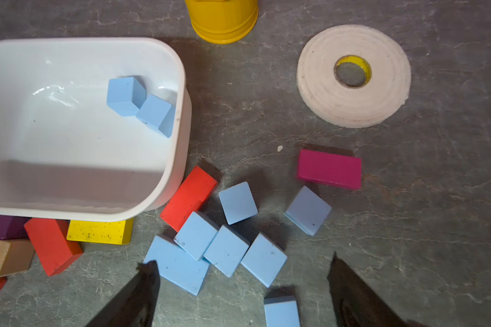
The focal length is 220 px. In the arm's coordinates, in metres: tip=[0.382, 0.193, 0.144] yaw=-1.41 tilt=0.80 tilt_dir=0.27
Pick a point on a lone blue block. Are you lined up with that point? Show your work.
Lone blue block: at (282, 321)
Spot straight below the gripper: (254, 253)
Gap right in the image ≈ 0.023 m
Gap up in the image ≈ -0.051 m
Image right, in the arm's axes = (cos(yaw), sin(yaw)) = (cos(-1.41), sin(-1.41)) = (0.160, -0.987)
Image up, in the arm's axes = (-sin(yaw), cos(yaw)) = (0.987, 0.160)
Move = gap right × image right + gap up × image up = 0.023 × (0.160, -0.987) + (-0.051) × (0.987, 0.160) = (-0.047, -0.031) m
Goal = tip + move = (0.382, 0.193) + (-0.047, -0.031) = (0.335, 0.162) m
Distance to move = √((-0.047)² + (-0.031)²) = 0.056 m
Lined up (within 0.02 m)? 0.056 ≥ 0.02, so no
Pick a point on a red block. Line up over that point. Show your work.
Red block: at (188, 196)
Spot straight below the gripper: (254, 253)
Gap right in the image ≈ -0.067 m
Gap up in the image ≈ 0.047 m
Image right, in the arm's axes = (cos(yaw), sin(yaw)) = (cos(-1.41), sin(-1.41)) = (0.160, -0.987)
Image up, in the arm's axes = (-sin(yaw), cos(yaw)) = (0.987, 0.160)
Move = gap right × image right + gap up × image up = -0.067 × (0.160, -0.987) + 0.047 × (0.987, 0.160) = (0.036, 0.074) m
Goal = tip + move = (0.382, 0.193) + (0.036, 0.074) = (0.418, 0.267) m
Distance to move = √(0.036² + 0.074²) = 0.082 m
Already lined up (within 0.02 m)? 0.082 ≥ 0.02, so no
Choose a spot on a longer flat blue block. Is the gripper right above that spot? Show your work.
Longer flat blue block: at (178, 269)
Spot straight below the gripper: (254, 253)
Gap right in the image ≈ -0.072 m
Gap up in the image ≈ -0.016 m
Image right, in the arm's axes = (cos(yaw), sin(yaw)) = (cos(-1.41), sin(-1.41)) = (0.160, -0.987)
Image up, in the arm's axes = (-sin(yaw), cos(yaw)) = (0.987, 0.160)
Move = gap right × image right + gap up × image up = -0.072 × (0.160, -0.987) + (-0.016) × (0.987, 0.160) = (-0.027, 0.069) m
Goal = tip + move = (0.382, 0.193) + (-0.027, 0.069) = (0.355, 0.262) m
Distance to move = √((-0.027)² + 0.069²) = 0.074 m
Lined up (within 0.02 m)? 0.074 ≥ 0.02, so no
